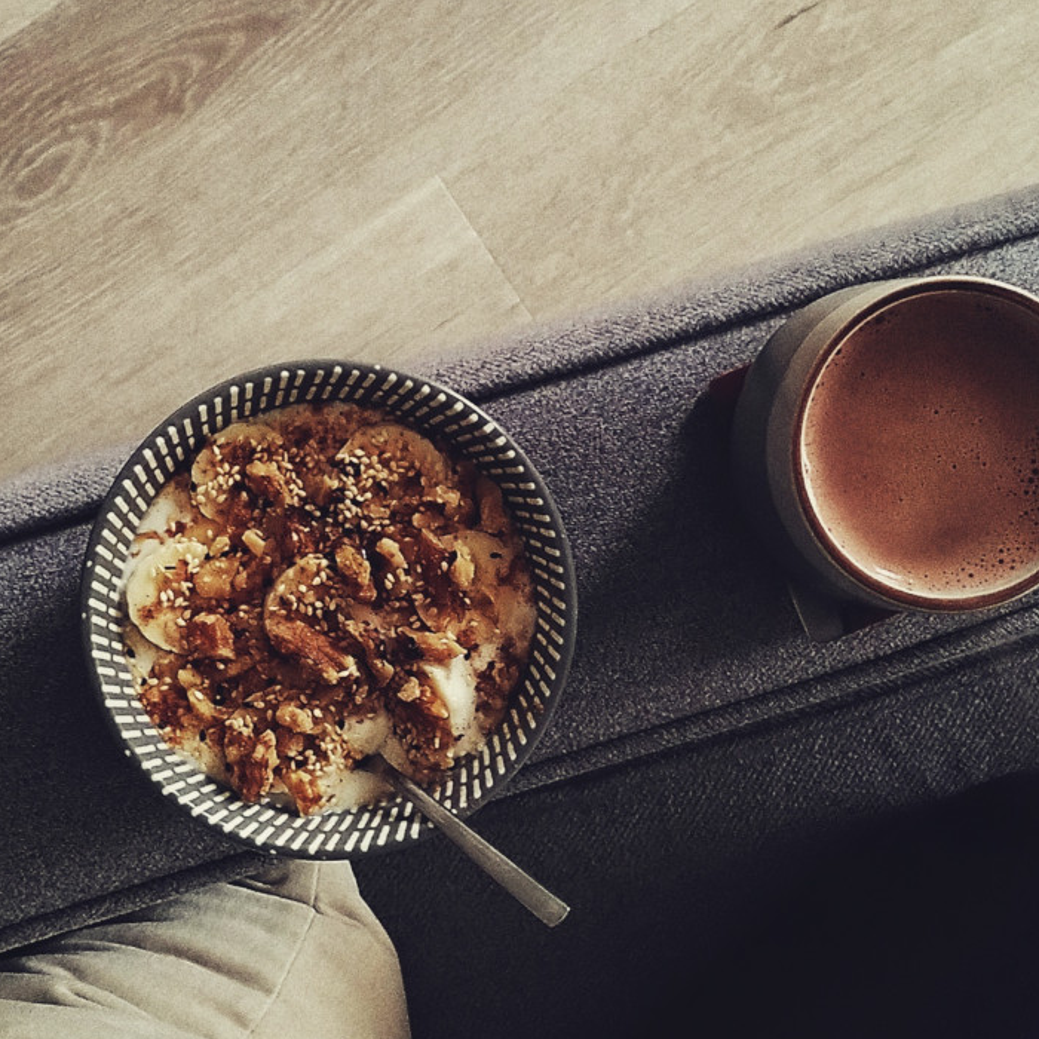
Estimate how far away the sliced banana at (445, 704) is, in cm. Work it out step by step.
Endpoints: (444, 660), (462, 753)
Real size ≈ 3.8 cm
Apparent size = √((462 − 444)² + (753 − 660)²) = 95 px
Focal length ≈ 1720 px
Depth = focal length × real size ÷ apparent size = 1720 × 3.8 ÷ 95 = 68.8 cm
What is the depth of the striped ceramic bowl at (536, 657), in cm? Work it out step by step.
Endpoints: (331, 361), (331, 857)
Real size ≈ 20.1 cm
Apparent size = 857 − 361 = 496 px
Depth = focal length × real size ÷ apparent size = 1720 × 20.1 ÷ 496 = 69.7 cm
